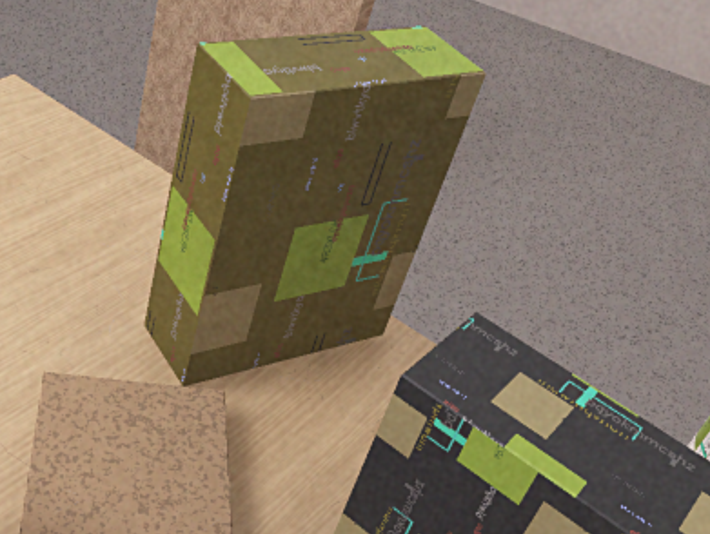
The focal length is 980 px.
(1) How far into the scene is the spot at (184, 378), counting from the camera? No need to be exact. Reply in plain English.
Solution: Its depth is about 63 centimeters.
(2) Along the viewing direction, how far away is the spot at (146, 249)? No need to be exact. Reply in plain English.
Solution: I'd estimate 73 centimeters.
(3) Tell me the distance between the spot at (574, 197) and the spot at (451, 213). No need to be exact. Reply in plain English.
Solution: I get 44 centimeters.
